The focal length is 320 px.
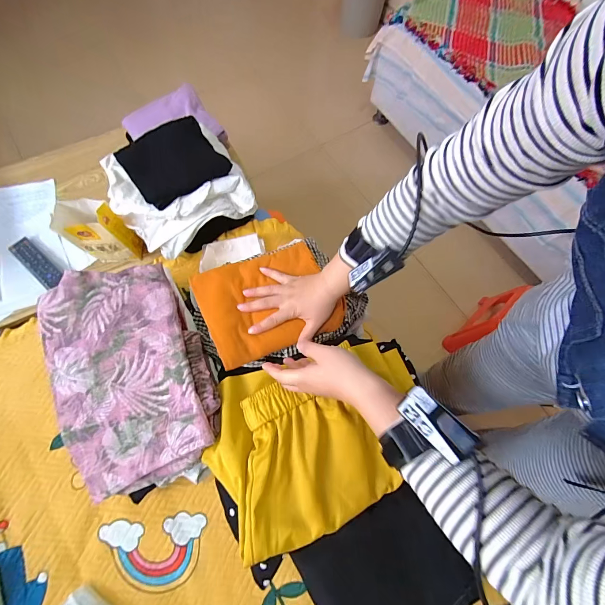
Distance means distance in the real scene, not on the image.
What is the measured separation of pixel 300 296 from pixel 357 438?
0.227 m

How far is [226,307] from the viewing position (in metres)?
0.499

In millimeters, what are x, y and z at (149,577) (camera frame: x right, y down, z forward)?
(-275, 493, 566)

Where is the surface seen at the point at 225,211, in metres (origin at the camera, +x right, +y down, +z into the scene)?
(-0.172, -0.202, 0.707)

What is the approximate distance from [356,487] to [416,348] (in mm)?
986

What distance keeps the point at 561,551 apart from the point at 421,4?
173.7cm

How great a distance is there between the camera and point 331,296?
0.489 m

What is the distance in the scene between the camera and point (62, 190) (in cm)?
85.7

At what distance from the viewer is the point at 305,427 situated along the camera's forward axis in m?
0.457

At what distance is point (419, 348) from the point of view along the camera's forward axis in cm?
133.6

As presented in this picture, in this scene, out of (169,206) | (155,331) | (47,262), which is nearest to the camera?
(155,331)

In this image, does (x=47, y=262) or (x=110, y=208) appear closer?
(x=110, y=208)

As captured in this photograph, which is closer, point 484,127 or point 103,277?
point 484,127

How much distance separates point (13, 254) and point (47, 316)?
16.30 inches

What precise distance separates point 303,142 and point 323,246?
3.526 feet

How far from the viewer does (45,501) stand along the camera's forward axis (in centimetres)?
58.8

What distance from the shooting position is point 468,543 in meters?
0.264

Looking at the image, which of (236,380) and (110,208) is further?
(110,208)

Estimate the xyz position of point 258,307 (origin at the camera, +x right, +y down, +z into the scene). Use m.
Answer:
(-0.071, 0.008, 0.506)

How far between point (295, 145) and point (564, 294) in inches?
96.44

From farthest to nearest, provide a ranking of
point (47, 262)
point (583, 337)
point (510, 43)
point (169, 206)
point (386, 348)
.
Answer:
point (510, 43) → point (47, 262) → point (169, 206) → point (386, 348) → point (583, 337)

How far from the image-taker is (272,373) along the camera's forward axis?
16.20 inches

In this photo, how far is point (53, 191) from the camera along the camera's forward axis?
0.847m
